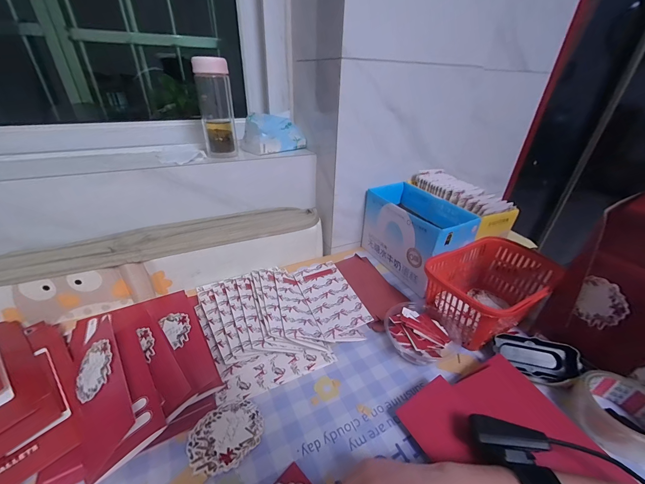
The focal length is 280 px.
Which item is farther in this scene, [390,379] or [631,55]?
[631,55]

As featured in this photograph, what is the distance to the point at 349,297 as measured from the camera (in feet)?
1.631

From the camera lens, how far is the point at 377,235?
0.650 meters

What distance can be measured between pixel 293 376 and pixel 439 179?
526 millimetres

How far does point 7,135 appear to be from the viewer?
0.577 meters

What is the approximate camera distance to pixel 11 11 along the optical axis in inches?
24.80

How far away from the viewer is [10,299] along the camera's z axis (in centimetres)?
43.8

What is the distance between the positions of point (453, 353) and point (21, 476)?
563 mm

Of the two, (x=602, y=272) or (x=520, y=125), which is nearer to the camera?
(x=602, y=272)

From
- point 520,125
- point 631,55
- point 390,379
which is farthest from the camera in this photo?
point 631,55

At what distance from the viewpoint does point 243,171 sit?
2.026 feet

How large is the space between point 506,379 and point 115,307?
25.93 inches

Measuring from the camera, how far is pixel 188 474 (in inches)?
12.00

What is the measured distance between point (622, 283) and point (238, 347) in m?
0.523

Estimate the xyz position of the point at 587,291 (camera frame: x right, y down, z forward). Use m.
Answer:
(0.376, 0.070, 0.395)

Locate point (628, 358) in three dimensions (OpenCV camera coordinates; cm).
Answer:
(41.3, 15.7, 37.6)

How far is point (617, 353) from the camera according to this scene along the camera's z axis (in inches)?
15.10

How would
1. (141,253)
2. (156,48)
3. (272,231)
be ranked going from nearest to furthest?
(141,253), (272,231), (156,48)

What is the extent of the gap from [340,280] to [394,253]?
152 millimetres

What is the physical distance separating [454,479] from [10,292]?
654 millimetres

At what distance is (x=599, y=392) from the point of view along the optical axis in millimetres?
407

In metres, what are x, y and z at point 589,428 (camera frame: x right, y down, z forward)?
(0.340, 0.238, 0.355)
